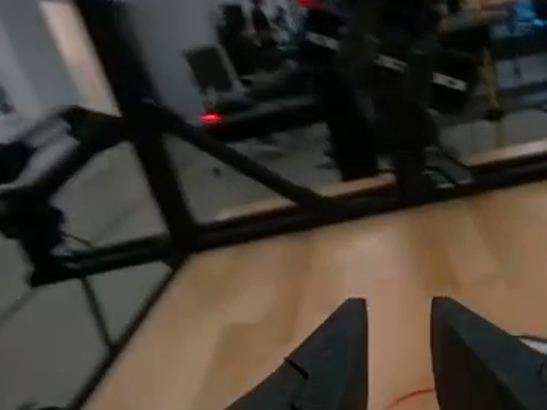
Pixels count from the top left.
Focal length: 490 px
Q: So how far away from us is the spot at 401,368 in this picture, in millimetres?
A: ~397 millimetres.
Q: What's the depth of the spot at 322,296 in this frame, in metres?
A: ~0.544 metres.
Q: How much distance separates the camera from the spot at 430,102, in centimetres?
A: ~51.4 centimetres.
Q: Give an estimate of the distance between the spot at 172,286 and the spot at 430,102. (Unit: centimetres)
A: ~41.5 centimetres.
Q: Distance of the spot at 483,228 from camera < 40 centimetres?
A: No.
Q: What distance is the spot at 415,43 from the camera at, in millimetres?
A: ~503 millimetres.
